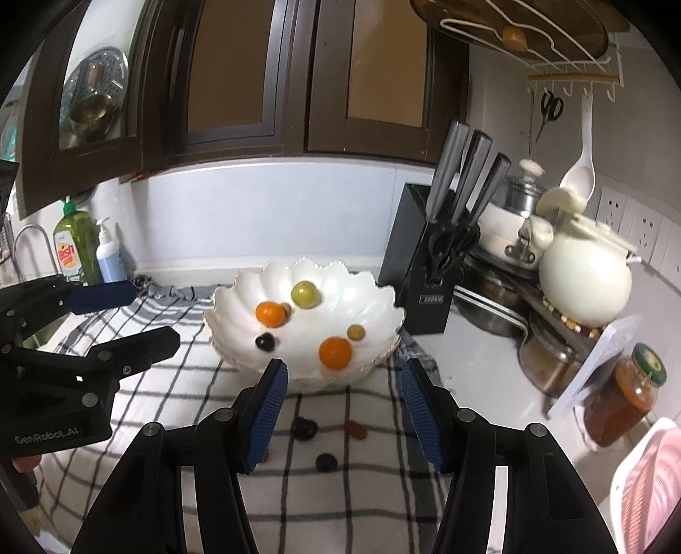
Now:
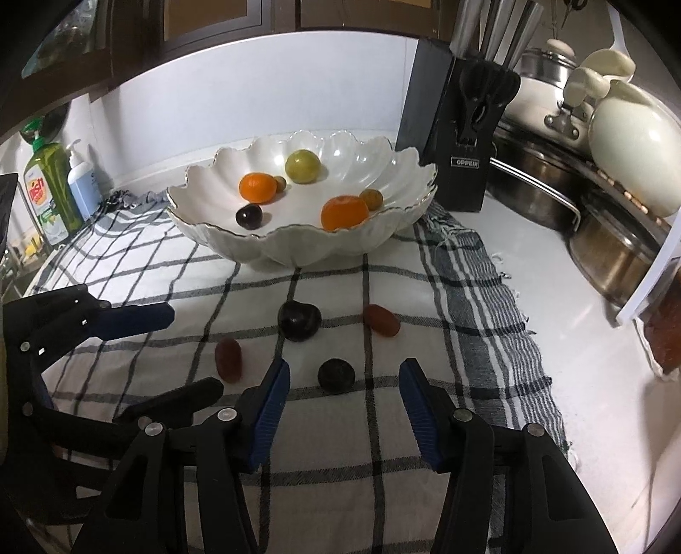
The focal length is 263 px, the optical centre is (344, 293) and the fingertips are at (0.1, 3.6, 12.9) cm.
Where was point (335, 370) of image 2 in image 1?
[325, 459]
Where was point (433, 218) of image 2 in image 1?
[401, 347]
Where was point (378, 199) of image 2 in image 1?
[360, 334]
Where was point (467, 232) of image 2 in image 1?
[426, 359]
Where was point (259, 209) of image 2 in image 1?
[272, 336]
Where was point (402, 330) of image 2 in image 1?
[368, 435]
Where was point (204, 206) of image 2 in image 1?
[229, 327]
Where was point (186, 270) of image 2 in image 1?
[217, 378]
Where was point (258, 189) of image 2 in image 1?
[271, 317]
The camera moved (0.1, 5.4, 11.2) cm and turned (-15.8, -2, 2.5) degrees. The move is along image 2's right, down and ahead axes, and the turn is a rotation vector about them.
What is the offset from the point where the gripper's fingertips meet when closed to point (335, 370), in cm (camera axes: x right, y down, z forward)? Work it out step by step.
Same point in image 1: (325, 459)
Lens distortion: too large to triangulate
Depth ≈ 15.1 cm
Right of the camera ≈ -0.5 cm
Down from the camera ≈ 4.6 cm
From the fingertips = (right, down, depth) - fingertips = (-0.5, 4.6, 15.1) - (0.1, 3.6, 12.9) = (-0.6, 1.0, 2.2) cm
Between the fingers? no
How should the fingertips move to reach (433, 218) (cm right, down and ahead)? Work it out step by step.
Same point in image 1: (401, 347)
Lens distortion: too large to triangulate
Depth ≈ 28.1 cm
Right of the camera ≈ 10.1 cm
Down from the camera ≈ -8.5 cm
From the fingertips = (right, down, depth) - fingertips = (10.1, -8.5, 28.1) - (0.1, 3.6, 12.9) = (10.0, -12.1, 15.2) cm
Between the fingers? no
